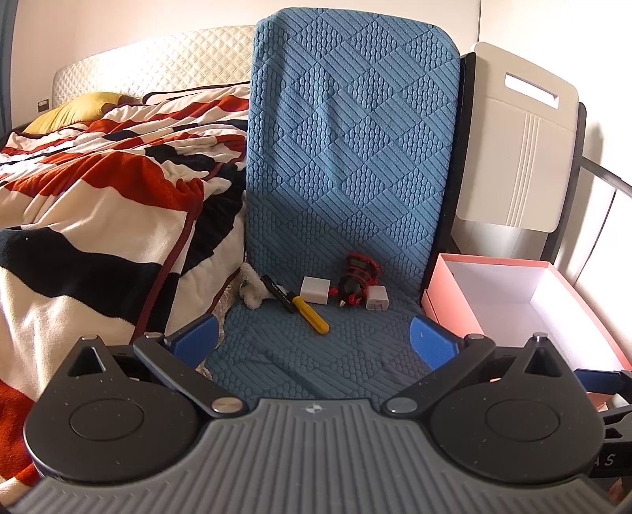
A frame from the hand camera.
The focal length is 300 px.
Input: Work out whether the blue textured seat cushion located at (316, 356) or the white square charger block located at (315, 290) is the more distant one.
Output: the white square charger block
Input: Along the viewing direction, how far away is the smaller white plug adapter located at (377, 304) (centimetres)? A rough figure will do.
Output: 54 cm
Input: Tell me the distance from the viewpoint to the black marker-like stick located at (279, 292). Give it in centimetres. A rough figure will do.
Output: 53 cm
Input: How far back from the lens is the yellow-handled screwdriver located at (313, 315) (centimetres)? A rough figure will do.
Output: 50 cm
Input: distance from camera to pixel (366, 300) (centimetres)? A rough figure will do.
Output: 55 cm
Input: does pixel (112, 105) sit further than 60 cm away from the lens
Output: yep
